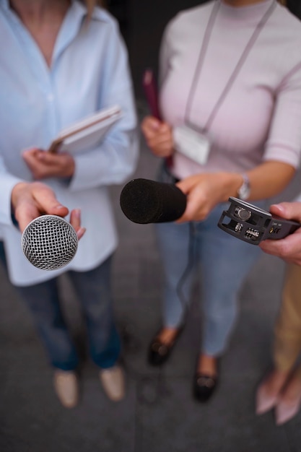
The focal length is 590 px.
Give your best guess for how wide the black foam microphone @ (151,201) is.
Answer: 4.6 cm
